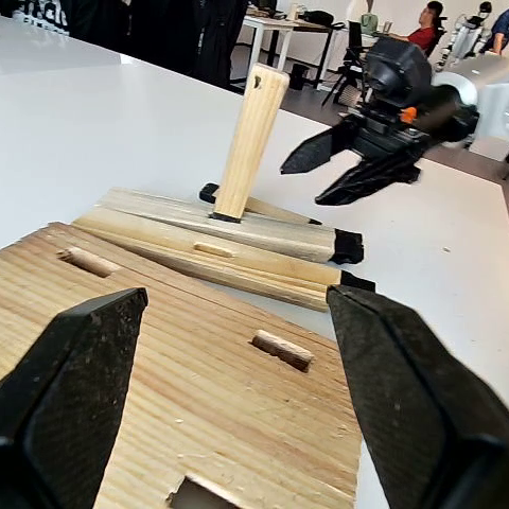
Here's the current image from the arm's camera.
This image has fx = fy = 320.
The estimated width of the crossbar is 2.7 cm.
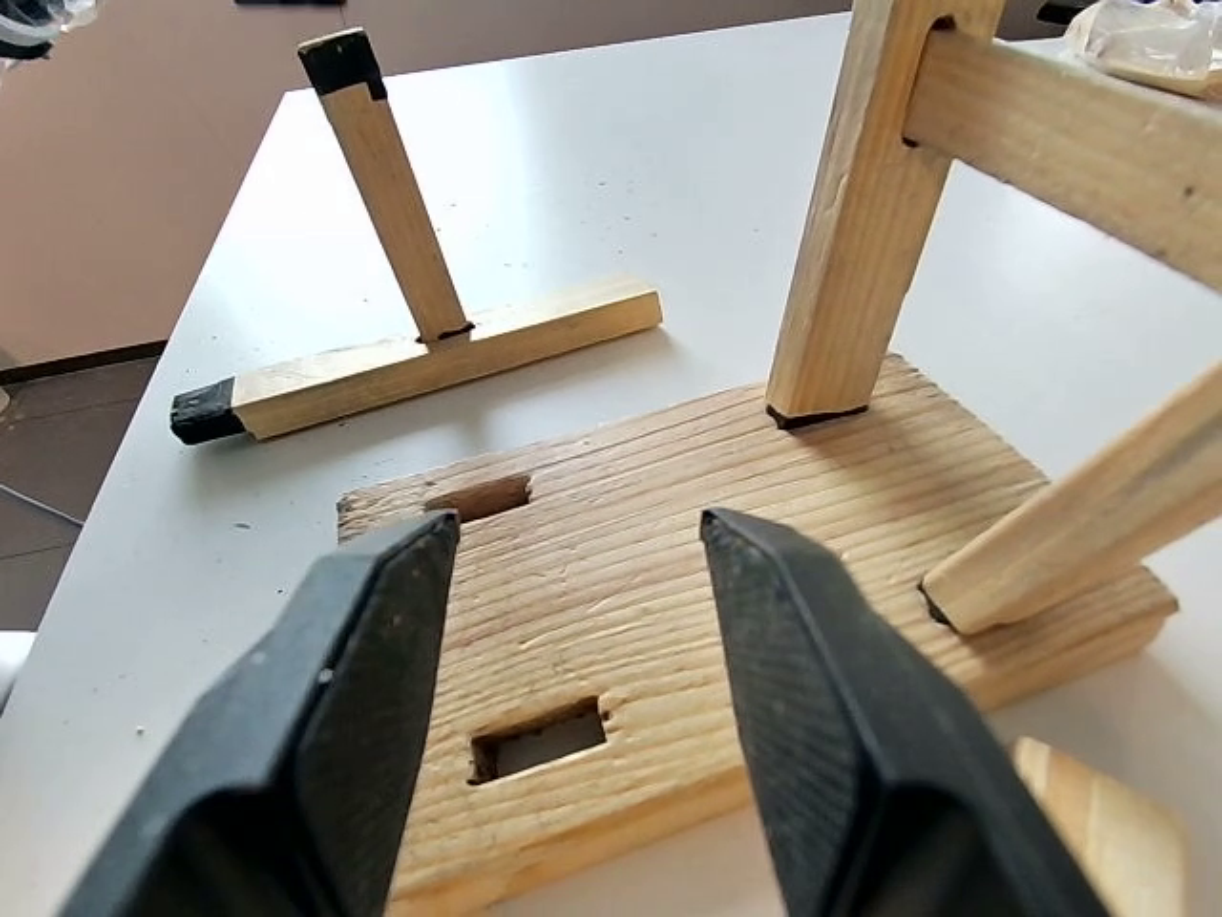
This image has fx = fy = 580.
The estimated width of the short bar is 2.3 cm.
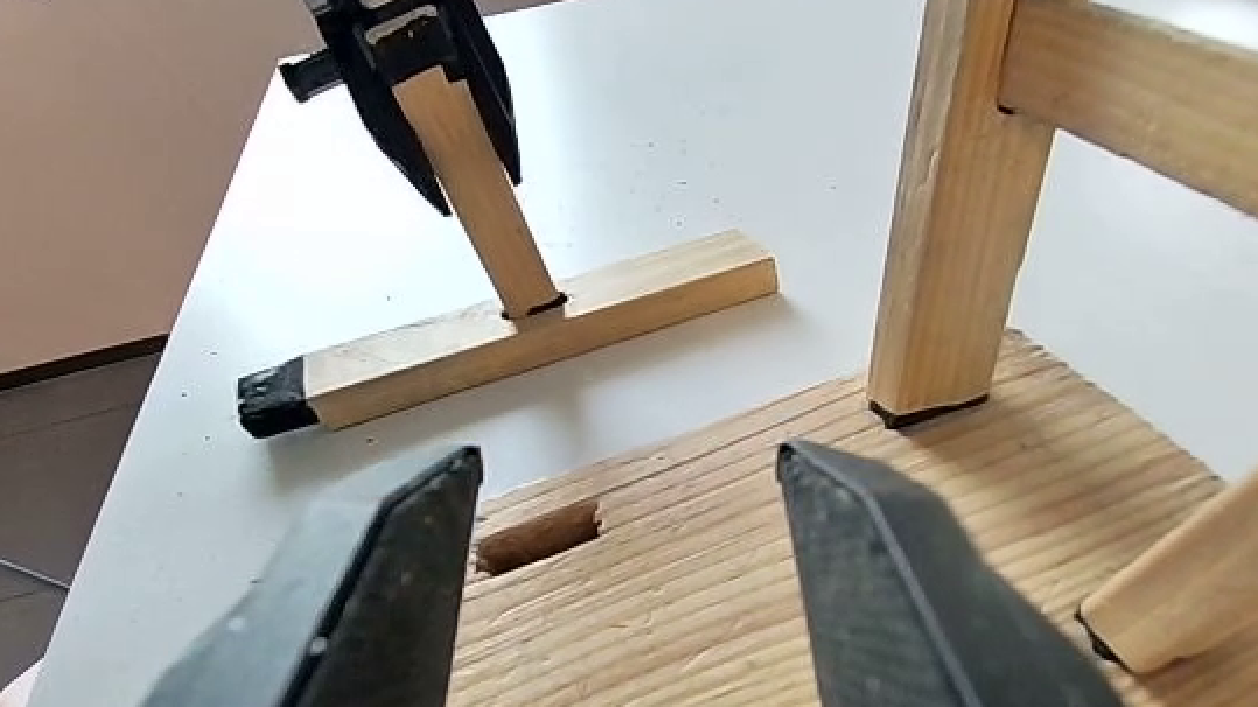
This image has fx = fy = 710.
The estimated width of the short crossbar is 2.5 cm.
